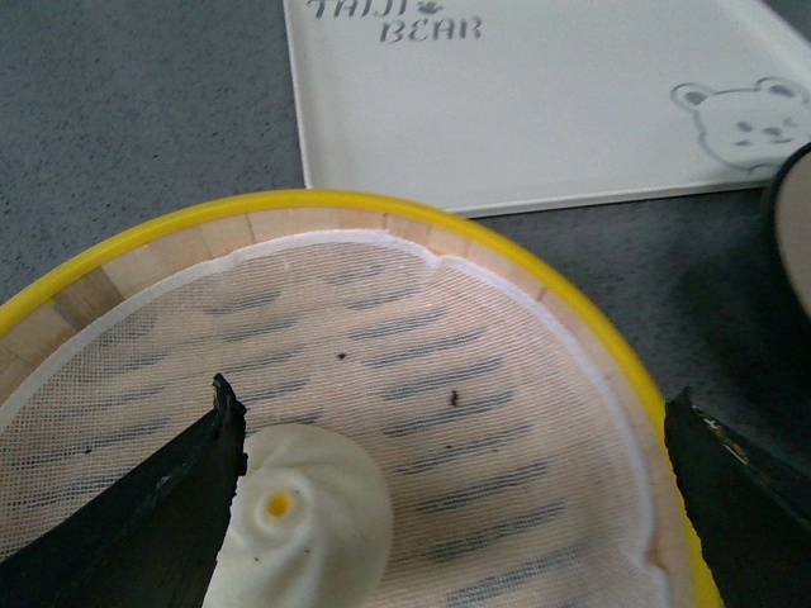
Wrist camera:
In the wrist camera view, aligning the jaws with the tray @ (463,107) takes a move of 3 cm right and 2 cm up.
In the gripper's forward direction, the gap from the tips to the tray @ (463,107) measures 27 cm.
